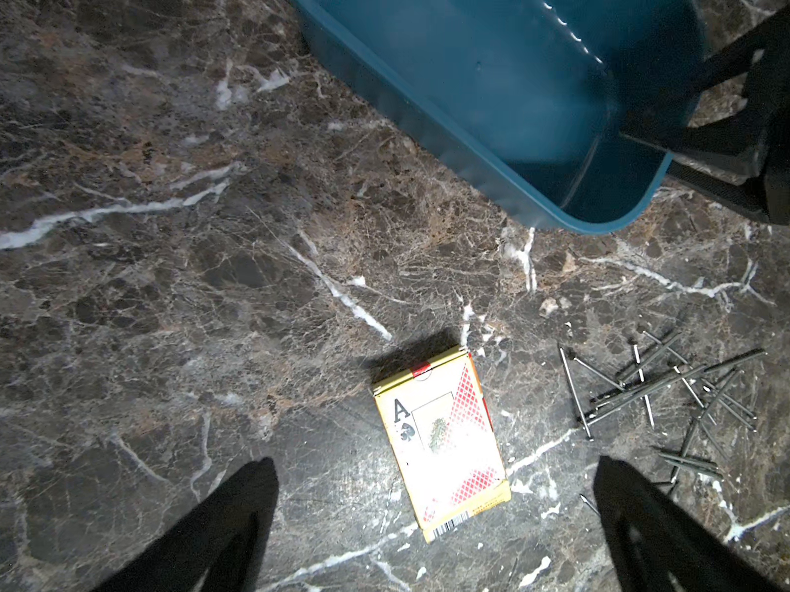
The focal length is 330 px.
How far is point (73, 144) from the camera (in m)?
0.176
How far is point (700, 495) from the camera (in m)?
0.304
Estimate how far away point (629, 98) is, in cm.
25.5
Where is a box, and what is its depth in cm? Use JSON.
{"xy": [430, 401], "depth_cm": 21.2}
